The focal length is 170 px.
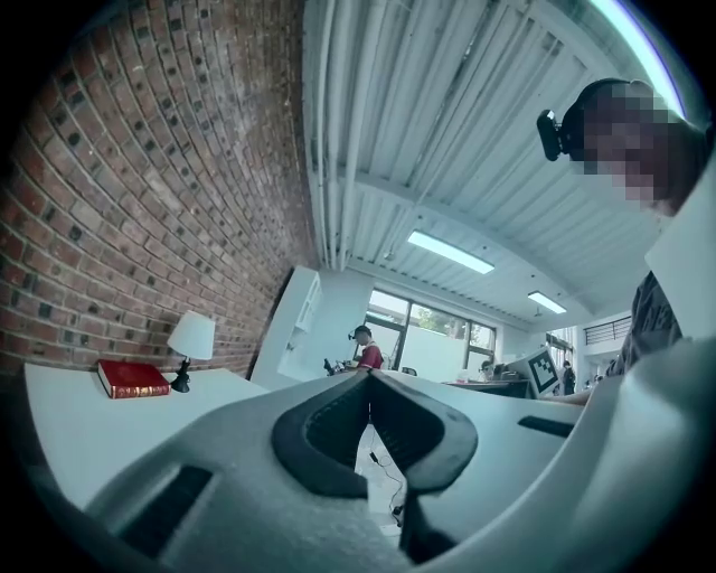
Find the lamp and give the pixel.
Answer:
(190,343)

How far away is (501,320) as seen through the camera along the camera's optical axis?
11.623 feet

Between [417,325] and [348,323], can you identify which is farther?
[417,325]

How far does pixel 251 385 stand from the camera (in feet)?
3.089

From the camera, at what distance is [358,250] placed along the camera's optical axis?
10.482ft

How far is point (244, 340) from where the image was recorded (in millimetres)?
1309

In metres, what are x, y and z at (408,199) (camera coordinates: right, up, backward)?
(0.492, 0.914, -1.613)

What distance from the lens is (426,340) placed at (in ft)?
11.508

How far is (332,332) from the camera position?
117.33 inches

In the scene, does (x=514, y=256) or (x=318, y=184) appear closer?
(x=318, y=184)

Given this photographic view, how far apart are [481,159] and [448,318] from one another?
11.074ft

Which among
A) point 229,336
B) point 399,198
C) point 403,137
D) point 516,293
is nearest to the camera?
point 229,336

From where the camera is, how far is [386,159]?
1471mm

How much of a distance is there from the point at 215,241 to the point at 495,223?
265.6 cm

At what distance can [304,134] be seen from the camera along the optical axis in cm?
107.0

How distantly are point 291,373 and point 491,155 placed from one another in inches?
115.66

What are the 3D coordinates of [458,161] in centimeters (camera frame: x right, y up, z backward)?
(91.1, 119.1, -125.4)

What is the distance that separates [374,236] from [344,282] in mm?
1127
